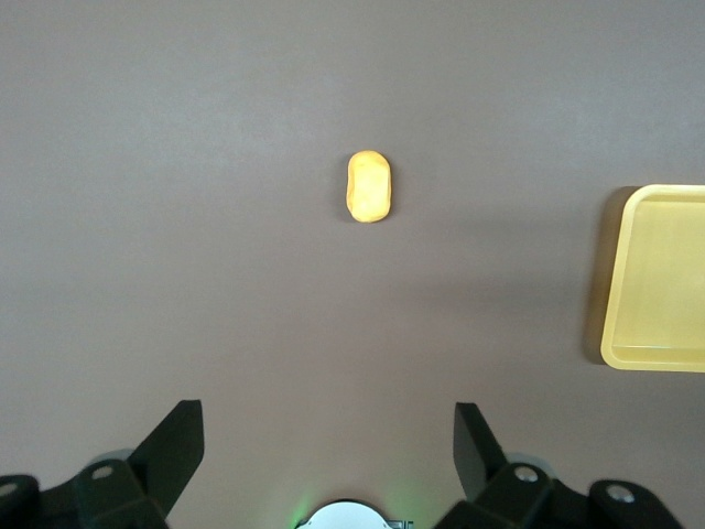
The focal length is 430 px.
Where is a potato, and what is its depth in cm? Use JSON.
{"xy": [368, 185], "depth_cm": 53.7}
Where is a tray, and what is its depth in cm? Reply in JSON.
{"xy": [660, 274], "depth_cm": 59.0}
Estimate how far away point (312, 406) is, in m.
0.661
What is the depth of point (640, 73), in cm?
53.9
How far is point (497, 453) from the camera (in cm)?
11.7
